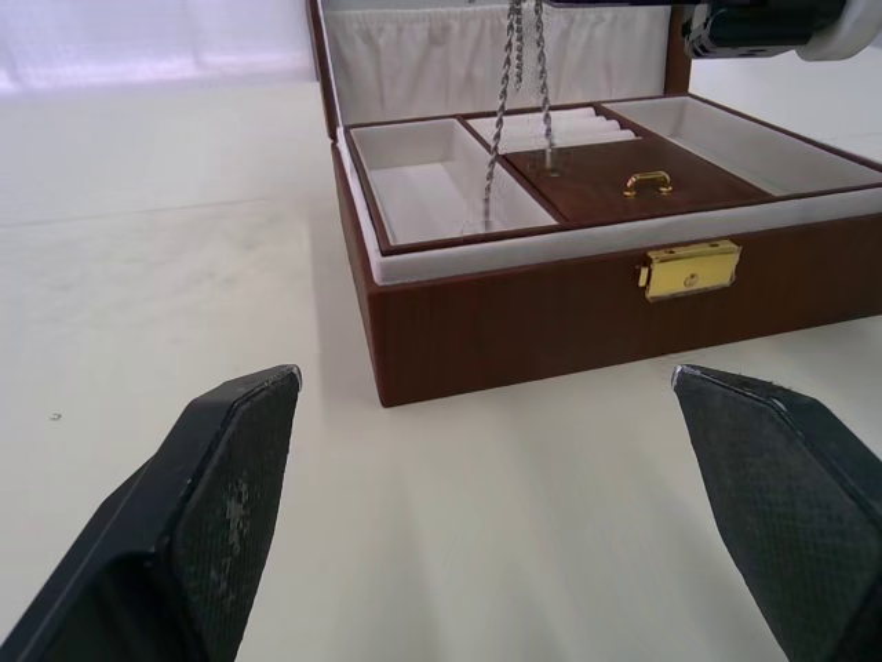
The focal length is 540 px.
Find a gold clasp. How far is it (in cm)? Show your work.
Location: (699, 268)
Edges: (640, 278), (737, 263)
Apparent size = sqrt((737 - 640)^2 + (278 - 263)^2) = 98 px
Actual size ≈ 3.6 cm
Depth = focal length * actual size / apparent size = 540 * 3.6 / 98 = 19.8 cm
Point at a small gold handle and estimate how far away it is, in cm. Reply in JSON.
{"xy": [666, 186], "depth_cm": 20.7}
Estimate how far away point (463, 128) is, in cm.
28.8
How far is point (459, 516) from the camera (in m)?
0.16
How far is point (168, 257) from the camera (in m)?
0.31
